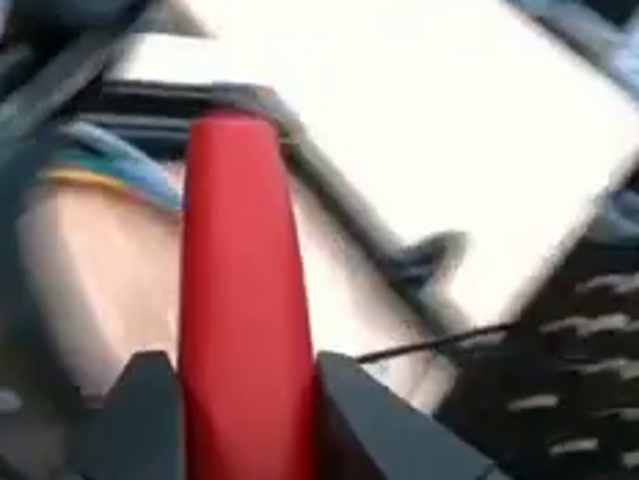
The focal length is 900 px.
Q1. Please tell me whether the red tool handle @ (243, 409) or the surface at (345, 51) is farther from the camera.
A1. The surface at (345, 51).

